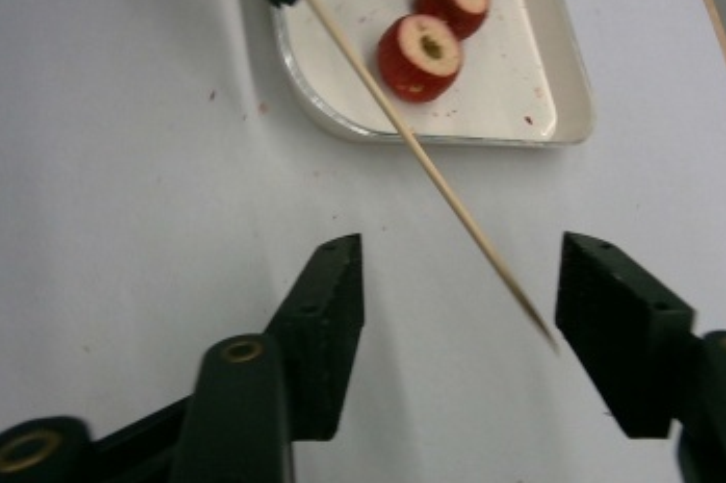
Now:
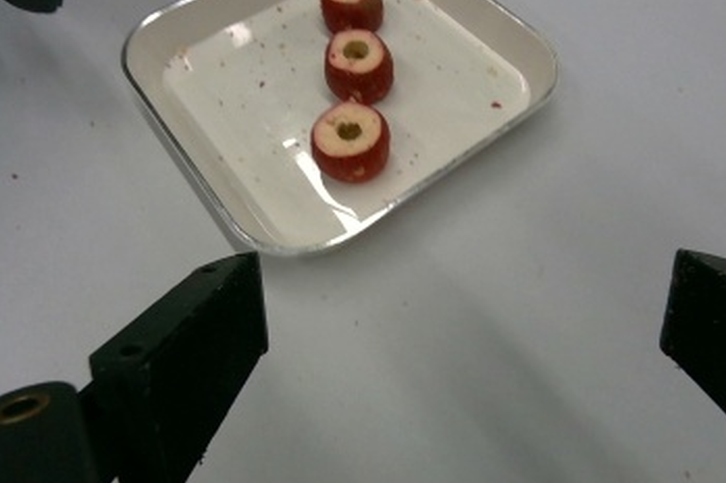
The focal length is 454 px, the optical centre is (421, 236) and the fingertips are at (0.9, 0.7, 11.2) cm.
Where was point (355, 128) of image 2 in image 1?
[436, 49]
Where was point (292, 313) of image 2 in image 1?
[280, 169]
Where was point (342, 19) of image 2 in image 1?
out of view
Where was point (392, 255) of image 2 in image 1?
[394, 178]
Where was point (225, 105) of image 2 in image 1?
out of view
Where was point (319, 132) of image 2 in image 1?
[406, 26]
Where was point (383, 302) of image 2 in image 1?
[367, 214]
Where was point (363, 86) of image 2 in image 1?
[452, 20]
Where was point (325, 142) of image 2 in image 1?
[407, 40]
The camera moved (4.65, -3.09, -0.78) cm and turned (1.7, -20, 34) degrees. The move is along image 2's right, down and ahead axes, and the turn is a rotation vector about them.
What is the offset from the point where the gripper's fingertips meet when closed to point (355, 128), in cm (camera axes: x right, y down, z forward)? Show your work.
Match in image 1: (436, 49)
Lens distortion: small
With the camera's turn undone = (436, 49) rotated by (-1.7, 20, -34) degrees = (482, 36)
Shift in x = 482 - 355 = 127 px
Pixels from centre = 482 - 421 = 61 px
Depth = (focal length · move right - pixels from centre · move ahead) / shift = (454 · 4.65 - 61 · (-0.78)) / 127 = (2111.1 - (-47.58)) / 127 = 2158.68 / 127 = 17.0 cm
Right of the camera = (x - centre x) · depth / focal length = (355 - 421) · 17.0 / 454 = -2.5 cm
Down from the camera = (y - centre y) · depth / focal length = (128 - 236) · 17.0 / 454 = -4.0 cm
Offset = (right, down, depth) - fingertips = (-2.5, -4.0, 17.0) - (0.9, 0.7, 11.2) = (-3.4, -4.7, 5.8) cm
Is that point where the fingertips would close? no
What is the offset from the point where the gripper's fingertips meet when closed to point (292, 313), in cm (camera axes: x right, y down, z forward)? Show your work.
Match in image 1: (280, 169)
Lens distortion: small
With the camera's turn undone = (280, 169) rotated by (-1.7, 20, -34) degrees = (426, 226)
Shift in x = 426 - 292 = 134 px
Pixels from centre = 426 - 421 = 5 px
Depth = (focal length · move right - pixels from centre · move ahead) / shift = (454 · 4.65 - 5 · (-0.78)) / 134 = (2111.1 - (-3.9)) / 134 = 2115 / 134 = 15.8 cm
Right of the camera = (x - centre x) · depth / focal length = (292 - 421) · 15.8 / 454 = -4.5 cm
Down from the camera = (y - centre y) · depth / focal length = (313 - 236) · 15.8 / 454 = 2.7 cm
Offset = (right, down, depth) - fingertips = (-4.5, 2.7, 15.8) - (0.9, 0.7, 11.2) = (-5.4, 2.0, 4.6) cm
Is that point where the fingertips would close? no
